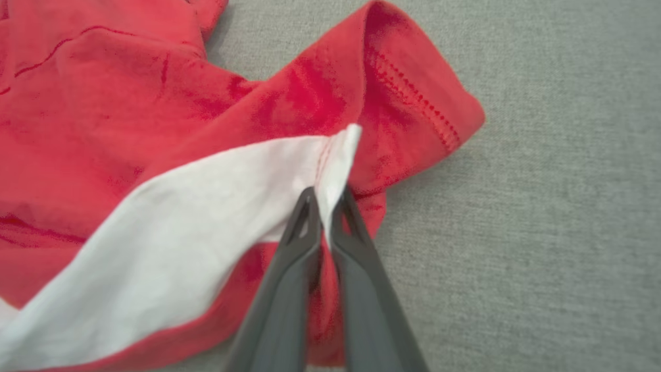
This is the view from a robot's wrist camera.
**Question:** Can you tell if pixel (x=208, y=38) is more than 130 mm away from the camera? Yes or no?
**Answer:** Yes

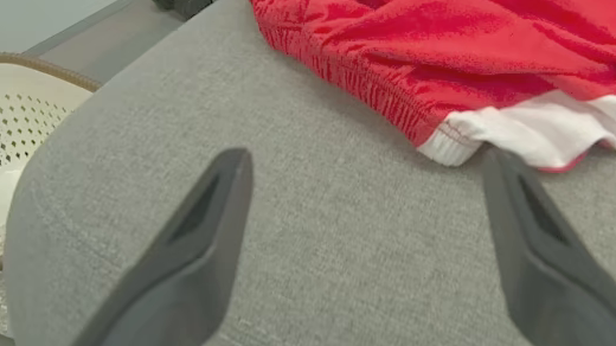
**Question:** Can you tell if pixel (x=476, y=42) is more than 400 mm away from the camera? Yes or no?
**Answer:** No

